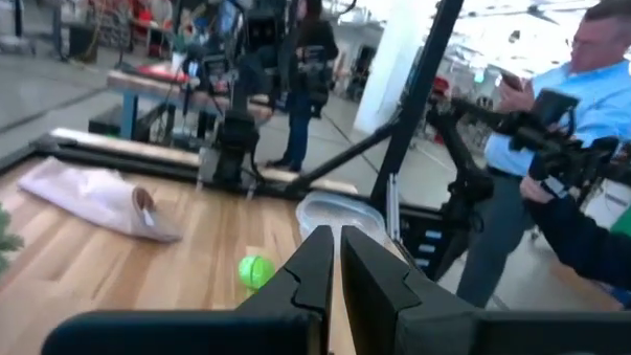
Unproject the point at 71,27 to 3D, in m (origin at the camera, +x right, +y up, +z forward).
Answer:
(-3.346, 2.055, 4.601)

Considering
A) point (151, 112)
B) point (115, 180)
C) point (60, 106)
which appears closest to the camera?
point (115, 180)

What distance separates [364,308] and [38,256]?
50.5cm

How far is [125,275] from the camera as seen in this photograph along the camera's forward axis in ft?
1.417

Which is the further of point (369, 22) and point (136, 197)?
point (369, 22)

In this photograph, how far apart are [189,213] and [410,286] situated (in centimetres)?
61.1

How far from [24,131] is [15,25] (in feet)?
9.695

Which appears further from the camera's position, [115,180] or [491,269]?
[491,269]

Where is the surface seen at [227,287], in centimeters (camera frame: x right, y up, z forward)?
(-12.2, -15.3, 46.5)

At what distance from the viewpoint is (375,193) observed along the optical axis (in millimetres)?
832

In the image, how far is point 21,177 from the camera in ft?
1.879

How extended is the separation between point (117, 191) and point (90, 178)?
106 mm

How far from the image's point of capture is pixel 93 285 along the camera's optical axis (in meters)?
0.403

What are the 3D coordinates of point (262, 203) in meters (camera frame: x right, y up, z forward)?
(-0.117, -0.057, 0.743)

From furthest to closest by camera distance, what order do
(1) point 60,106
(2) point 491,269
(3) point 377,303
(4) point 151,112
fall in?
(1) point 60,106 > (4) point 151,112 > (2) point 491,269 > (3) point 377,303

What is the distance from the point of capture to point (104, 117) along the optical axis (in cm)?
209.5

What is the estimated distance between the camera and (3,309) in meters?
0.342

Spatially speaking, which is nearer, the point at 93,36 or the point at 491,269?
the point at 491,269

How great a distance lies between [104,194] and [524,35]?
437.4 cm

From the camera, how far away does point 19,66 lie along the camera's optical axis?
4.255 m

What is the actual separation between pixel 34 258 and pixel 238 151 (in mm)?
411

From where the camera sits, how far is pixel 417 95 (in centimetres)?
74.6

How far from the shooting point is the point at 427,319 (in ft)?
0.164
